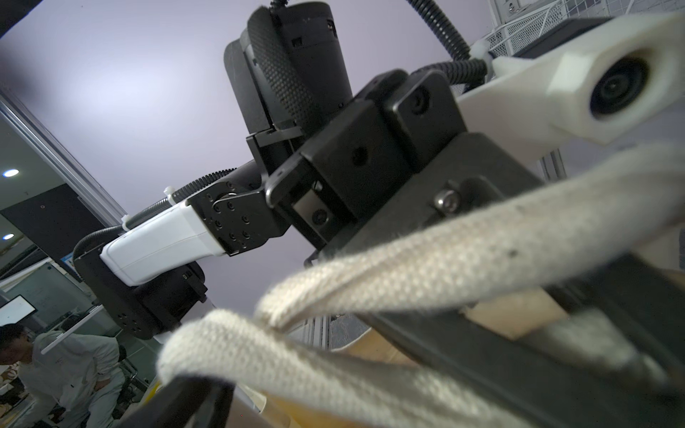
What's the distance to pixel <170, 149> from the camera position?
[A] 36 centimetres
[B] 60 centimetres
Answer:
B
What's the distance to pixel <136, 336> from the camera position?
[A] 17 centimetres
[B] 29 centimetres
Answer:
B
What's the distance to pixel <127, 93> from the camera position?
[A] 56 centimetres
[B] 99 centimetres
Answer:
A
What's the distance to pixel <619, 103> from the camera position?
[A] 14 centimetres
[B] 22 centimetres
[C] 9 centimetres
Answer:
C
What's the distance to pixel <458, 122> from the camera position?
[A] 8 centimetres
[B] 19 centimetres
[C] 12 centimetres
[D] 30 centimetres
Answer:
A
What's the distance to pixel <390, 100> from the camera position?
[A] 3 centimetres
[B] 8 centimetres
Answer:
B
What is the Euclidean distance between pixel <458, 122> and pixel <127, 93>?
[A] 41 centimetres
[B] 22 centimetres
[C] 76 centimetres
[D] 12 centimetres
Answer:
C
